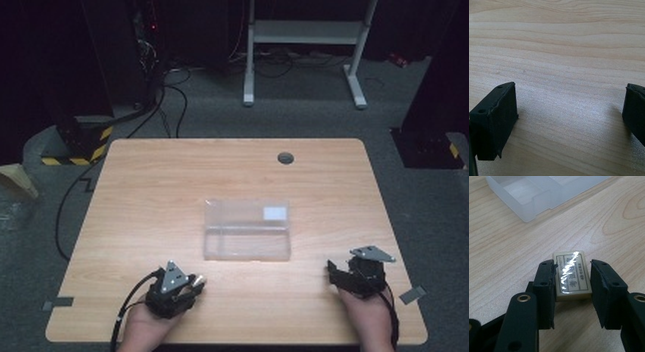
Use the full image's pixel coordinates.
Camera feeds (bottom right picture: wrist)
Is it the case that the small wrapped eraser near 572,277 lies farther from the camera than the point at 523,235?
no

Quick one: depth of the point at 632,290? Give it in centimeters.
I'd say 11.2 centimeters.

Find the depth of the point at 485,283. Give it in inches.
It's about 4.5 inches away.

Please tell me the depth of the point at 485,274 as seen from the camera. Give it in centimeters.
It's about 11.7 centimeters away.

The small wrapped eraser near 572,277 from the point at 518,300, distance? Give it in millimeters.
Around 36 millimeters.

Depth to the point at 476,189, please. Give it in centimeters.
The point at 476,189 sits about 16.9 centimeters away.

